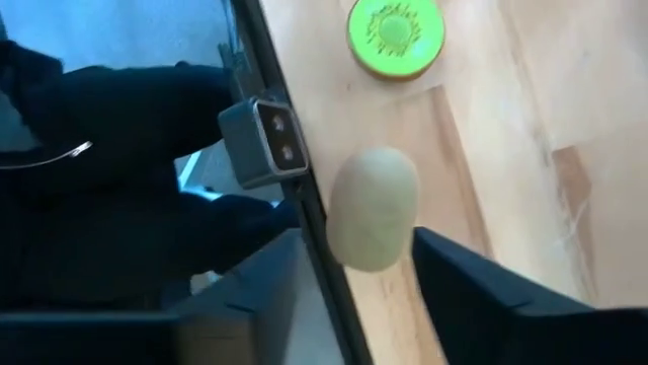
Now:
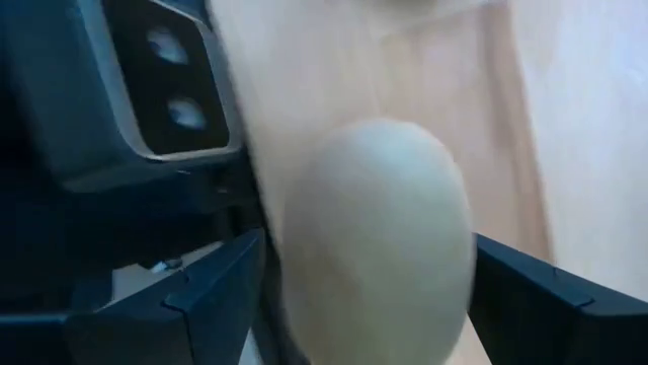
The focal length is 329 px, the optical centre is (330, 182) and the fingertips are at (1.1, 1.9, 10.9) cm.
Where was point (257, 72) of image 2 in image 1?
[314, 125]
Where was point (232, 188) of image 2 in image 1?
[303, 189]
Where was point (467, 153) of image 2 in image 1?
[429, 163]
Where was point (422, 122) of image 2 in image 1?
[402, 147]
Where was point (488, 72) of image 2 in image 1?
[436, 121]
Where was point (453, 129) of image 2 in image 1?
[420, 151]
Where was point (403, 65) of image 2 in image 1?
[392, 119]
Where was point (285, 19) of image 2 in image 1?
[329, 99]
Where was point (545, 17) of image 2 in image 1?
[463, 93]
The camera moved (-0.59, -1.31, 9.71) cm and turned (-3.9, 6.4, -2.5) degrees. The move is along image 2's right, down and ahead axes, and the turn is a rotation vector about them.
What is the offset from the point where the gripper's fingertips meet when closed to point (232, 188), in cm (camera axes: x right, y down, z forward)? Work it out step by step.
In image 1: (303, 189)
Lens distortion: small
Without the rotation = (303, 189) rotated by (3.9, -6.4, 2.5) degrees = (266, 164)
Disparity in x = 266 - 232 = 34 px
Pixels from centre = 266 - 330 = -64 px
Depth = (focal length · move right - pixels from centre · move ahead) / disparity = (329 · (-0.59) - (-64) · 9.71) / 34 = (-194.11 - (-621.44)) / 34 = 427.33 / 34 = 12.6 cm
Right of the camera = (x - centre x) · depth / focal length = (232 - 330) · 12.6 / 329 = -3.8 cm
Down from the camera = (y - centre y) · depth / focal length = (188 - 182) · 12.6 / 329 = 0.2 cm
Offset = (right, down, depth) - fingertips = (-3.8, 0.2, 12.6) - (1.1, 1.9, 10.9) = (-4.9, -1.7, 1.7) cm
Between the fingers? no
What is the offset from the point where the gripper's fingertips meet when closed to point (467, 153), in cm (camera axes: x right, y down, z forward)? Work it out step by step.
In image 1: (429, 163)
Lens distortion: small
Without the rotation = (429, 163) rotated by (3.9, -6.4, 2.5) degrees = (392, 145)
Disparity in x = 392 - 467 = -75 px
Pixels from centre = 392 - 330 = 62 px
Depth = (focal length · move right - pixels from centre · move ahead) / disparity = (329 · (-0.59) - 62 · 9.71) / (-75) = (-194.11 - 602.02) / (-75) = -796.13 / (-75) = 10.6 cm
Right of the camera = (x - centre x) · depth / focal length = (467 - 330) · 10.6 / 329 = 4.4 cm
Down from the camera = (y - centre y) · depth / focal length = (153 - 182) · 10.6 / 329 = -0.9 cm
Offset = (right, down, depth) - fingertips = (4.4, -0.9, 10.6) - (1.1, 1.9, 10.9) = (3.3, -2.8, -0.3) cm
Between the fingers? no
